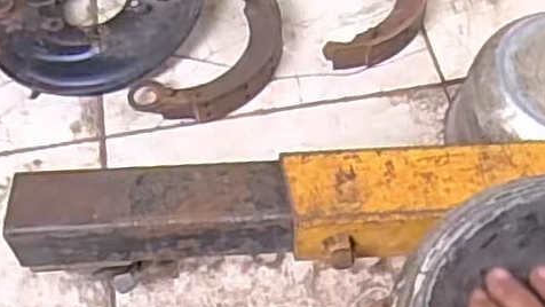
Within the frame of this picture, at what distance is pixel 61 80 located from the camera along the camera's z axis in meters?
0.915

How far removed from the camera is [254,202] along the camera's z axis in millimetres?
649

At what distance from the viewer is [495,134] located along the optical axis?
76.1cm

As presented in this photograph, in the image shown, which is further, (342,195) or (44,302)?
(44,302)

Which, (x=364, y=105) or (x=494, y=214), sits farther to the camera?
(x=364, y=105)

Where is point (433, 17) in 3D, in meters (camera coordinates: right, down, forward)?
(0.205, -0.172, 0.974)

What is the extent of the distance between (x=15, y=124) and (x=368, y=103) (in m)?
0.403

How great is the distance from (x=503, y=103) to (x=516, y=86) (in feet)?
0.073

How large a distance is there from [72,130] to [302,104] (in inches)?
10.31

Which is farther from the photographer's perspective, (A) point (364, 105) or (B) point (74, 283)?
(A) point (364, 105)

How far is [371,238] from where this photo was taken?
2.153 feet

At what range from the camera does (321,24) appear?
967 millimetres

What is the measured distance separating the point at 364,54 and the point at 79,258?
1.368 ft

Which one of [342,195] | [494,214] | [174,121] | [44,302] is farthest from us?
[174,121]

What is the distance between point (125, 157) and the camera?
86.8 cm

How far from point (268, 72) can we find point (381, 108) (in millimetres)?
138

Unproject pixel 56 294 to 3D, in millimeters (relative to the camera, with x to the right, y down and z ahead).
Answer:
(-211, 138, 785)

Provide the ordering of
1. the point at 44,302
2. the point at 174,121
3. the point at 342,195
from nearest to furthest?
the point at 342,195
the point at 44,302
the point at 174,121

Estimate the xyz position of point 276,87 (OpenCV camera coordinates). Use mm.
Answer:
(5, -77, 913)

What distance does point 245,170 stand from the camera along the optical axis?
0.669m

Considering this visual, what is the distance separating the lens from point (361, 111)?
894 millimetres

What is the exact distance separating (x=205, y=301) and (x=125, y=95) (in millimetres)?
272

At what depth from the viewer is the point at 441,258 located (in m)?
0.442
